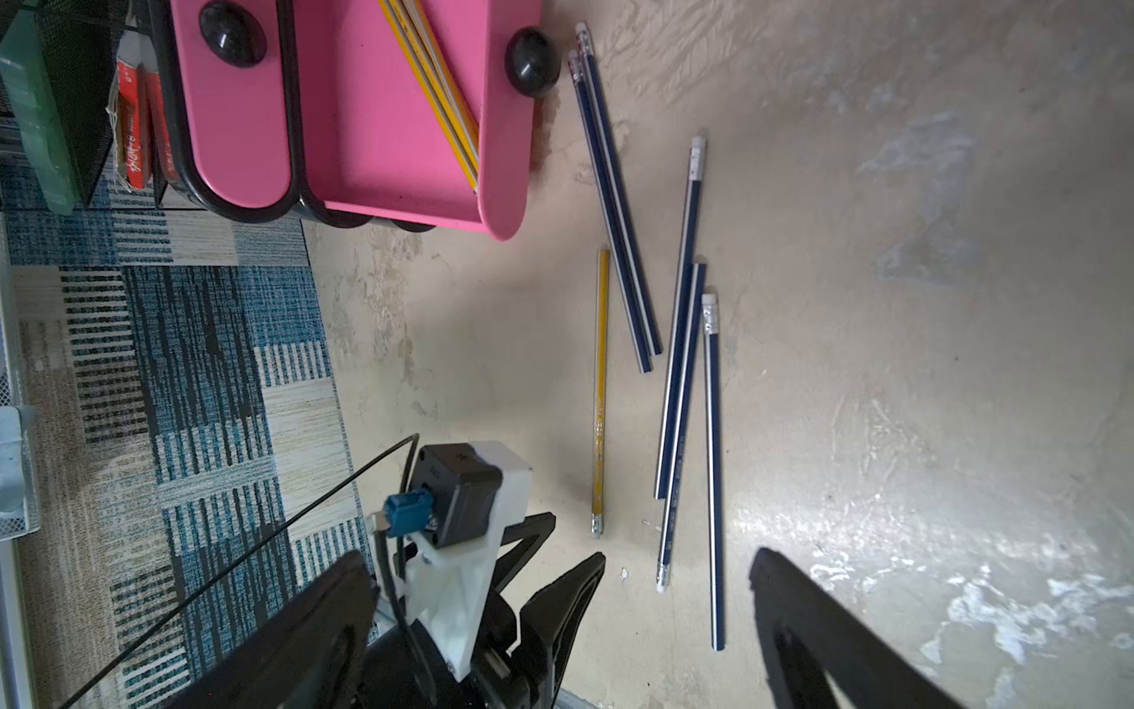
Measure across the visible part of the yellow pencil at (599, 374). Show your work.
Actual span ~ 19.3 cm
Edges: (596, 538), (603, 247)
Apparent span = sqrt((603 - 596)**2 + (538 - 247)**2) = 291 px
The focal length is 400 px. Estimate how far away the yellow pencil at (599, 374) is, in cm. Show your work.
Depth = focal length * actual span / apparent span = 400 * 19.3 / 291 = 26.5 cm
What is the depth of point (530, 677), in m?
0.191
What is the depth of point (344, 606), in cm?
8.5
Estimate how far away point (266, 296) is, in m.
0.741
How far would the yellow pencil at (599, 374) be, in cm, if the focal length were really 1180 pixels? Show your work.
Depth = focal length * actual span / apparent span = 1180 * 19.3 / 291 = 78.3 cm
